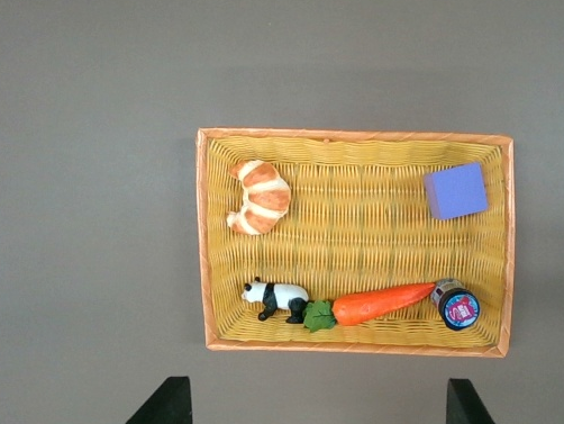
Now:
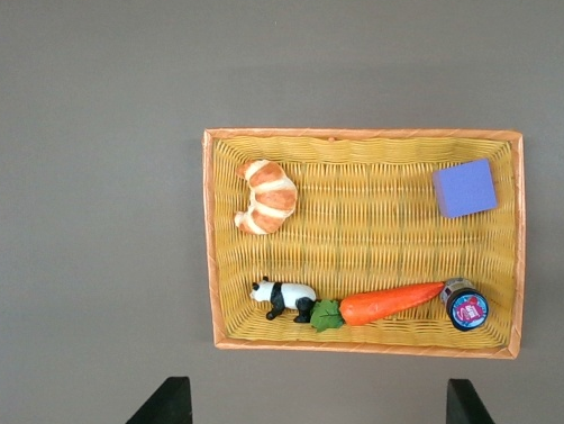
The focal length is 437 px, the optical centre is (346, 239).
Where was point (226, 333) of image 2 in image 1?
[218, 334]
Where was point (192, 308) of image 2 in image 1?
[182, 309]
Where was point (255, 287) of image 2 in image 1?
[247, 288]
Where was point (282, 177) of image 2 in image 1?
[276, 177]
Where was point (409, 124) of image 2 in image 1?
[402, 127]
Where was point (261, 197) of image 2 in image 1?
[254, 197]
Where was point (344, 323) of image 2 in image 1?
[336, 323]
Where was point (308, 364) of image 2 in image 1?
[299, 365]
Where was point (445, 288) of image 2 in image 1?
[436, 288]
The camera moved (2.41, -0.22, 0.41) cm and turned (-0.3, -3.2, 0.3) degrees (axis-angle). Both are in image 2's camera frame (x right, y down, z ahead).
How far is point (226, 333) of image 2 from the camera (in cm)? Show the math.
In image 1: (218, 334)
Lens distortion: small
Without the rotation = (218, 334) rotated by (0.3, 3.2, -0.3) degrees = (245, 331)
Parallax in x = 245 - 226 = 19 px
Pixels from centre = 245 - 346 = -101 px
Depth = (focal length * move right - pixels from centre * move ahead) / parallax = (437 * 2.41 - (-101) * 0.41) / 19 = (1053.17 - (-41.41)) / 19 = 1094.58 / 19 = 57.6 cm
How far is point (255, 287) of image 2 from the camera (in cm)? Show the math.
In image 1: (247, 288)
Lens distortion: small
Without the rotation = (247, 288) rotated by (0.3, 3.2, -0.3) degrees = (273, 286)
Parallax in x = 273 - 255 = 18 px
Pixels from centre = 273 - 346 = -73 px
Depth = (focal length * move right - pixels from centre * move ahead) / parallax = (437 * 2.41 - (-73) * 0.41) / 18 = (1053.17 - (-29.93)) / 18 = 1083.1 / 18 = 60.2 cm
